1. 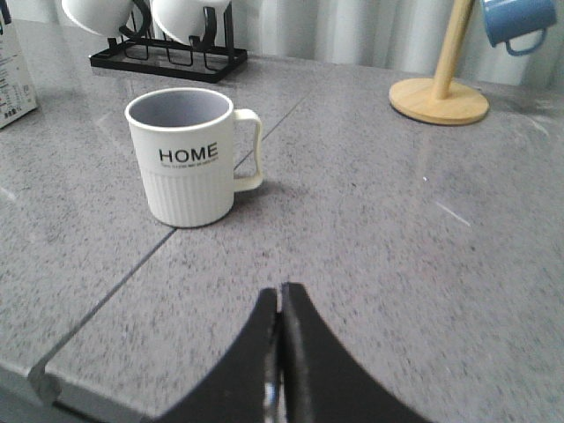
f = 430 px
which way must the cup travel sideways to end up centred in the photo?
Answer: right
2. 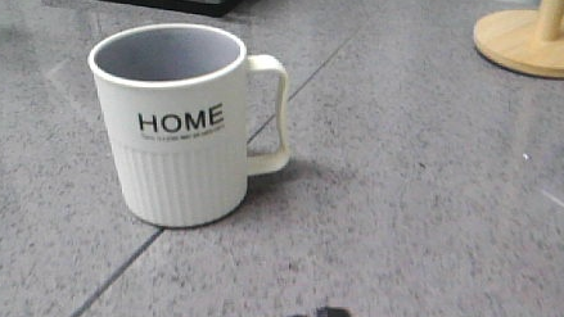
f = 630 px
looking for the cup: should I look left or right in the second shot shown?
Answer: left
